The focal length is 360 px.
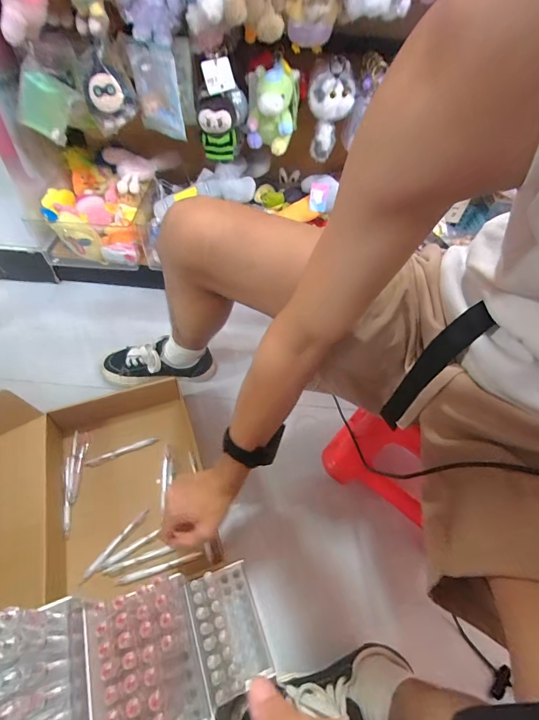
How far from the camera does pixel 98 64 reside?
59.1 centimetres

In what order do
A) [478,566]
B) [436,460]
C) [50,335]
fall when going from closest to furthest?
[478,566]
[436,460]
[50,335]

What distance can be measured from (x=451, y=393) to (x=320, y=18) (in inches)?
24.74

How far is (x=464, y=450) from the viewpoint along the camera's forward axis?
41.3 centimetres

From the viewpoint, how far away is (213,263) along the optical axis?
406 millimetres

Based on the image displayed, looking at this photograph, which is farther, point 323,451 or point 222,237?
point 323,451

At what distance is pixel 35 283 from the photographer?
94.1cm

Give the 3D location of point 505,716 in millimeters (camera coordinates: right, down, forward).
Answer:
(103, 155, 178)

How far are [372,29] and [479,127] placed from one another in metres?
0.72

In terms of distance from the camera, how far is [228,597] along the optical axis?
579 mm

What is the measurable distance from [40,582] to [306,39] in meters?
1.10

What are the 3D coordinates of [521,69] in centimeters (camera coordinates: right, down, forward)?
(11.9, -13.7, 16.4)

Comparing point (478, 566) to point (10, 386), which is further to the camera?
point (10, 386)

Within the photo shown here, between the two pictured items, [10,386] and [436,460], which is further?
[10,386]

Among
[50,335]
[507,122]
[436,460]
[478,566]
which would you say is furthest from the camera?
[50,335]

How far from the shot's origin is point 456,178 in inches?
8.28

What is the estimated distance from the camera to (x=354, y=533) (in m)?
0.73

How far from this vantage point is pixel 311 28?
0.56 meters

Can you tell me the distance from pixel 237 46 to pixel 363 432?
78.0 centimetres

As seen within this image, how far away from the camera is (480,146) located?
0.630 ft

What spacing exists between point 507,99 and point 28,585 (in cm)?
94.2

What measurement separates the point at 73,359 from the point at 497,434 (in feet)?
2.75

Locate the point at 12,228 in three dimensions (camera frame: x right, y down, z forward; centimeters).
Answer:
(-64.0, -32.8, 83.4)
